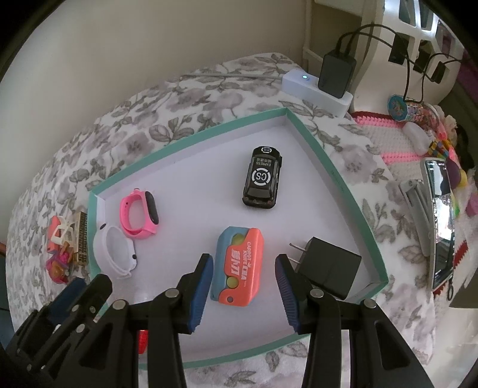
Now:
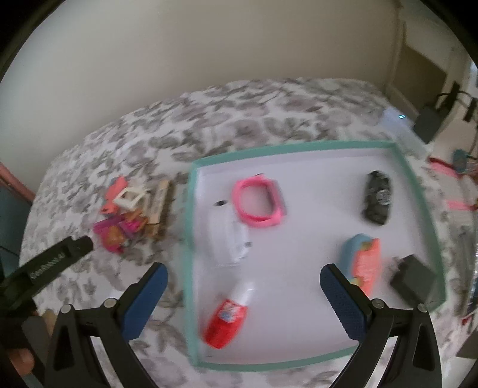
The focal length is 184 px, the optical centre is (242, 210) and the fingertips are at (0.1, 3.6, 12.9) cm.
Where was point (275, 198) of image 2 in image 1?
[145, 209]
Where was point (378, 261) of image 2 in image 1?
[257, 254]
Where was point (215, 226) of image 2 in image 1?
[96, 249]
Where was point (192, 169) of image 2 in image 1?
[91, 198]
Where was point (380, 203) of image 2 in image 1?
[257, 184]
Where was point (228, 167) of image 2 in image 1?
[119, 187]
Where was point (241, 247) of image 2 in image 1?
[130, 260]
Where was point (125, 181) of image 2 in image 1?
[58, 219]
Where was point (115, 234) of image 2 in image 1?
[55, 268]
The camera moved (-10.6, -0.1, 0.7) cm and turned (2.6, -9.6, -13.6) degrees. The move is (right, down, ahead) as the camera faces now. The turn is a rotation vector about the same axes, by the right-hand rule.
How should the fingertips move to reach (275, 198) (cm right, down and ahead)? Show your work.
Match in image 1: (145, 209)
Lens distortion: too large to triangulate
Depth by eye ≈ 18.9 cm
Right of the camera = (x − centre x) × depth ÷ focal length = (275 − 242) × 18.9 ÷ 184 = 3.4 cm
Down from the camera = (y − centre y) × depth ÷ focal length = (198 − 210) × 18.9 ÷ 184 = -1.2 cm
From the fingertips = (right, down, depth) − fingertips = (3.4, -1.2, 18.9) − (0.1, 3.6, 12.9) = (3.3, -4.8, 6.0) cm
Between the fingers? no
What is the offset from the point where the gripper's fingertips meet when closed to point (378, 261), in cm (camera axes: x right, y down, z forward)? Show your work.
Match in image 1: (257, 254)
Lens distortion: too large to triangulate
Depth by eye ≈ 14.2 cm
Right of the camera ≈ 13.7 cm
Down from the camera ≈ 5.2 cm
From the fingertips = (right, down, depth) − fingertips = (13.7, 5.2, 14.2) − (0.1, 3.6, 12.9) = (13.6, 1.6, 1.3) cm
Between the fingers? no
